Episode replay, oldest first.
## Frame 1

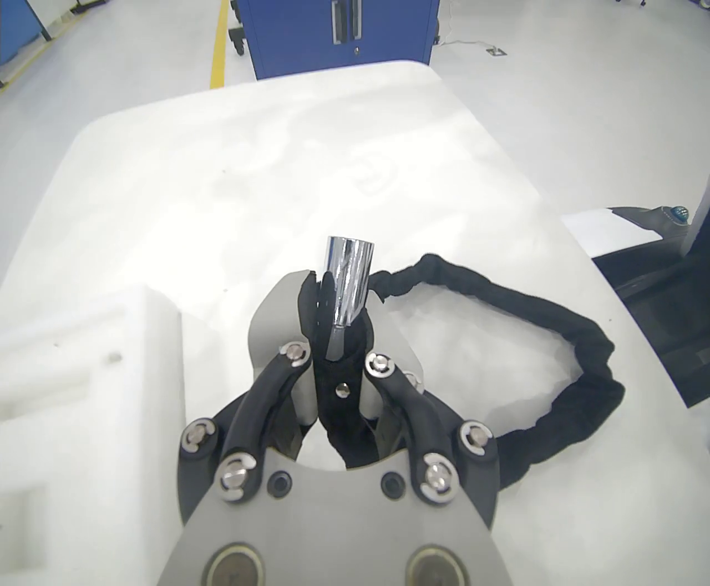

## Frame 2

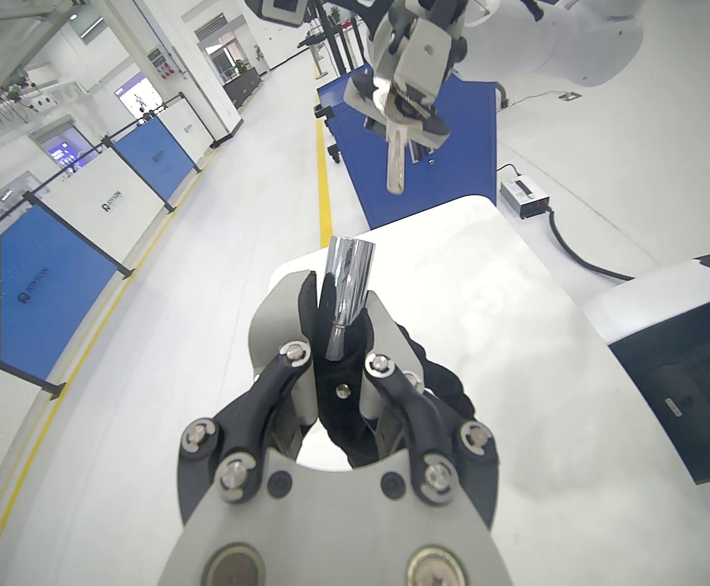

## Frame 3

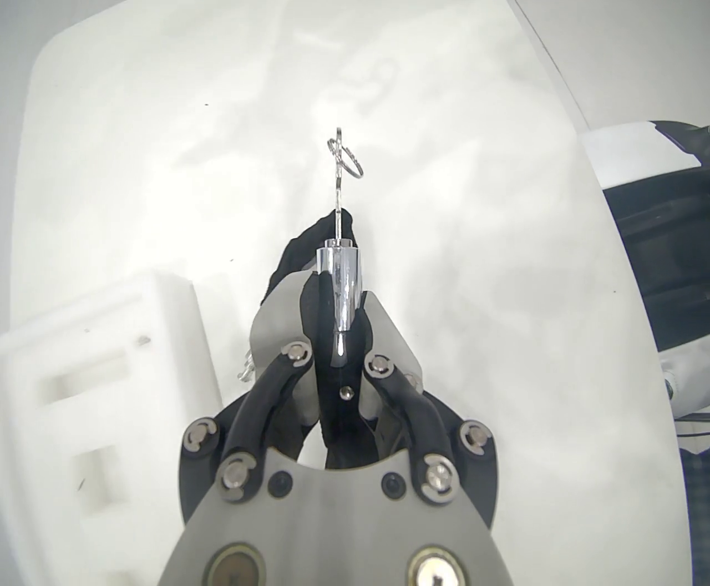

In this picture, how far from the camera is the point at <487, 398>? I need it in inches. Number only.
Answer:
8.0
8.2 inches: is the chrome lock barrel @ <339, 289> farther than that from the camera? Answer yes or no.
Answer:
no
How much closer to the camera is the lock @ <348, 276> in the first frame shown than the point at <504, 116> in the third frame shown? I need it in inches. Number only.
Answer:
5.0
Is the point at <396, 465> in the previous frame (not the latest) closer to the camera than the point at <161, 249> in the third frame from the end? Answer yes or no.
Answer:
yes
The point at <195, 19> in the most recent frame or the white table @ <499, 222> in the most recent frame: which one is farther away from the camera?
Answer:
point at <195, 19> in the most recent frame
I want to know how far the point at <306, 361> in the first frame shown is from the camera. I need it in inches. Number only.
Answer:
3.5
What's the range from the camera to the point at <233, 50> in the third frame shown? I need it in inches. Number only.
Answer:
10.8
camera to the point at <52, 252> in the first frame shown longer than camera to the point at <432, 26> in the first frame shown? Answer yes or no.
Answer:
no
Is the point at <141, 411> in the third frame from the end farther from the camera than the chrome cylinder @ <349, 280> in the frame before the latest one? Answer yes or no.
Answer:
yes
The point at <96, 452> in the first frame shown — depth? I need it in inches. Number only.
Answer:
5.8
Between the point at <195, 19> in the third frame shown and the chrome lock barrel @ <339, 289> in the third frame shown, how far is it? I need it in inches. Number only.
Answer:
16.3
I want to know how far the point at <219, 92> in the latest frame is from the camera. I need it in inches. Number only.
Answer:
10.6
